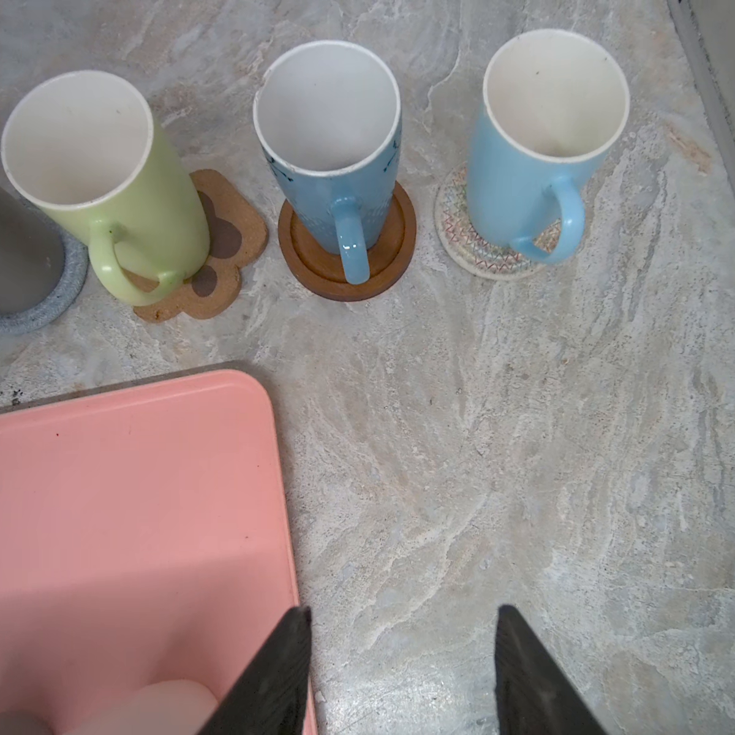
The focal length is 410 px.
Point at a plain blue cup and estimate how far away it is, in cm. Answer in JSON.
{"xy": [550, 124], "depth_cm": 28.2}
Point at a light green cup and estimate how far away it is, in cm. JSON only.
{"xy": [89, 157], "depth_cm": 26.2}
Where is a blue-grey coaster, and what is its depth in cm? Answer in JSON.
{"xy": [19, 323], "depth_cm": 31.6}
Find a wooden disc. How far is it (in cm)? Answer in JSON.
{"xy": [318, 269], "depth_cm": 32.2}
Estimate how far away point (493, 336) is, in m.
0.320
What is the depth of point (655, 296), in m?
0.327
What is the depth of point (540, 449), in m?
0.303
